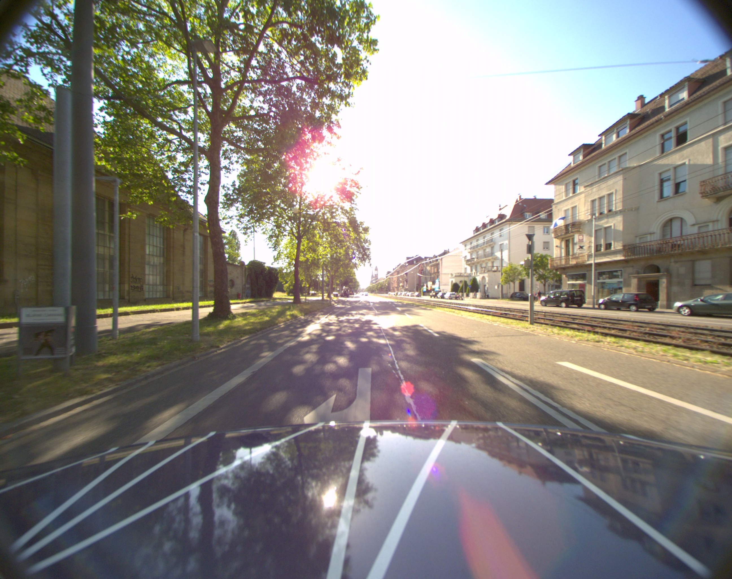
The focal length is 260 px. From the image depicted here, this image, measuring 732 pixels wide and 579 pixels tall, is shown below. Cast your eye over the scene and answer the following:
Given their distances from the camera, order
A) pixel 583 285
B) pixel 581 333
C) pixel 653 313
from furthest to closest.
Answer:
pixel 583 285 > pixel 653 313 > pixel 581 333

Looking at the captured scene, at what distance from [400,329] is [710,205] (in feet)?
83.8

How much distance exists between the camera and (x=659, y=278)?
21.2 metres

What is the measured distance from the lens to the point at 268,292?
4369 cm

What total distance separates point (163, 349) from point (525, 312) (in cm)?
1888

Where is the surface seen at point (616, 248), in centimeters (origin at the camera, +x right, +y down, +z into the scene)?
(2344, -415, 2424)

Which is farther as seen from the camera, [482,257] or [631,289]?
[482,257]

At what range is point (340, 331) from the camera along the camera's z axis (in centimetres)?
1090

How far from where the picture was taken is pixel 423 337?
890 centimetres

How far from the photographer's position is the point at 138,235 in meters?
17.7

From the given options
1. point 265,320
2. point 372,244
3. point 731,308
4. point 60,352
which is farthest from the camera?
point 372,244

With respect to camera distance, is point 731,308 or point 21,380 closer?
point 21,380

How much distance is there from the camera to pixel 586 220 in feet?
89.7

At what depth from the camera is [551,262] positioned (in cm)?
3271

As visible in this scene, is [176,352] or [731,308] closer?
[176,352]

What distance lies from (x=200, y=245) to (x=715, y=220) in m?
41.8

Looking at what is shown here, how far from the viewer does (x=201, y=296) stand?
25.9 m

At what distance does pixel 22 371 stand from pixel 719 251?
33632 mm

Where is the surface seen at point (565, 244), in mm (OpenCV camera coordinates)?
(23975, -5777, 31125)

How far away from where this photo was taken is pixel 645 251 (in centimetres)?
2231

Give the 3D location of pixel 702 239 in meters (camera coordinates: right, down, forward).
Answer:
(24.21, -3.85, 18.57)

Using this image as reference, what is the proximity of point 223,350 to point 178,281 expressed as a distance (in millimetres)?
18530

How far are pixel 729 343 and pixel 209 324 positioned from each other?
1737 cm
